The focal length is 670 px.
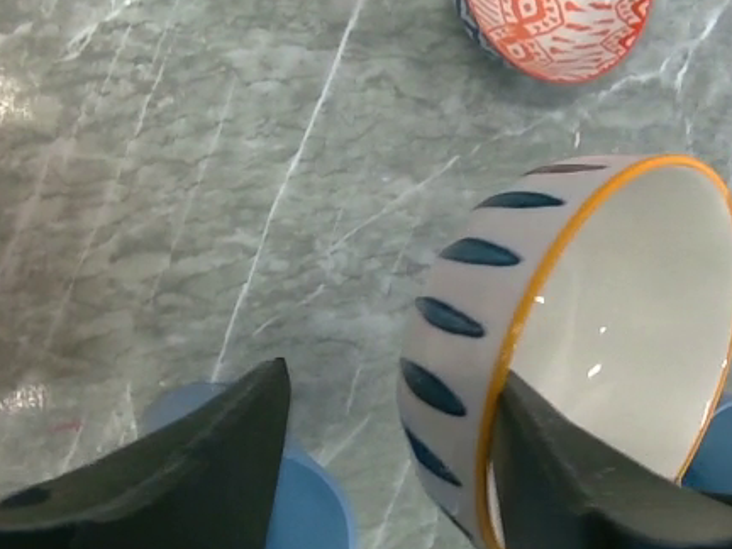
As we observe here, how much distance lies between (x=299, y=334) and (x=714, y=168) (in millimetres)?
308

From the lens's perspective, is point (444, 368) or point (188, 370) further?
point (188, 370)

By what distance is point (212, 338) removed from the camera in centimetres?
34.5

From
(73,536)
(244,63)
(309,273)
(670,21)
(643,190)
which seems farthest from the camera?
(670,21)

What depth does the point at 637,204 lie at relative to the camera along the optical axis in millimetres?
173

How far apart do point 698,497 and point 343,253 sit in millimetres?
297

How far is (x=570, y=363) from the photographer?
20.4 cm

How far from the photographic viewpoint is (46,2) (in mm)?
304

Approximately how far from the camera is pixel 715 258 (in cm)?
17.7

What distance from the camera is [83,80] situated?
0.313 meters

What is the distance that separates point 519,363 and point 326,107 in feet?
0.664

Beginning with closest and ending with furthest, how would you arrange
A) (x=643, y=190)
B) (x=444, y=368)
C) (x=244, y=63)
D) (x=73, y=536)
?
(x=73, y=536)
(x=444, y=368)
(x=643, y=190)
(x=244, y=63)

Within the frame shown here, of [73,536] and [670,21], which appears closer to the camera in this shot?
[73,536]

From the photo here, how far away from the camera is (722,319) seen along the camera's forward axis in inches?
7.22

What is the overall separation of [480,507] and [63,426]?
258 millimetres

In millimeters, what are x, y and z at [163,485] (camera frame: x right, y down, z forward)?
(-25, 26, 82)

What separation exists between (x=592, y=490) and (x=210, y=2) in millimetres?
311

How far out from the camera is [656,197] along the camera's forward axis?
0.554 ft

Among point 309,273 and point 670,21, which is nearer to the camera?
point 309,273

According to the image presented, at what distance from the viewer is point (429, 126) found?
371mm

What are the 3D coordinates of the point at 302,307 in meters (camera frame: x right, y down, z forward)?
(-0.033, 0.018, 0.359)

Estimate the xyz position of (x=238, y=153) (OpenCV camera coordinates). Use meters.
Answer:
(-0.063, -0.060, 0.338)

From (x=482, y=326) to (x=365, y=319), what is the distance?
24.4 centimetres
